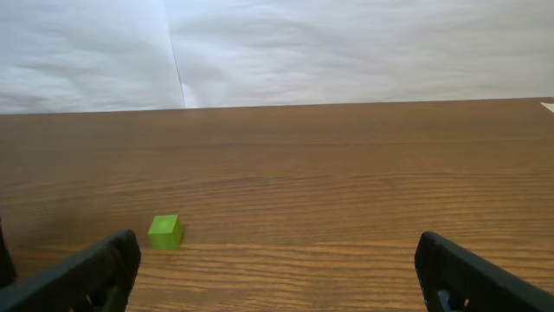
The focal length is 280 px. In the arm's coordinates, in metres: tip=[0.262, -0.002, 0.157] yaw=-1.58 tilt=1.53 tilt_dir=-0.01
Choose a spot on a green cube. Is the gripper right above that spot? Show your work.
Green cube: pixel (166, 229)
Spot straight below the gripper: below the image
Gap right in the image ≈ -0.130 m
Gap up in the image ≈ 0.154 m
Image right, in the arm's axes = (cos(yaw), sin(yaw)) = (cos(-1.58), sin(-1.58)) = (-0.009, -1.000)
Image up, in the arm's axes = (-sin(yaw), cos(yaw)) = (1.000, -0.009)
Move = gap right · image right + gap up · image up = -0.130 · (-0.009, -1.000) + 0.154 · (1.000, -0.009) = (0.155, 0.129) m
Target = tip + move = (0.262, -0.002) + (0.155, 0.129) = (0.417, 0.127) m
Distance to move = √(0.155² + 0.129²) = 0.202 m
Lined up (within 0.02 m)? 0.202 ≥ 0.02, so no
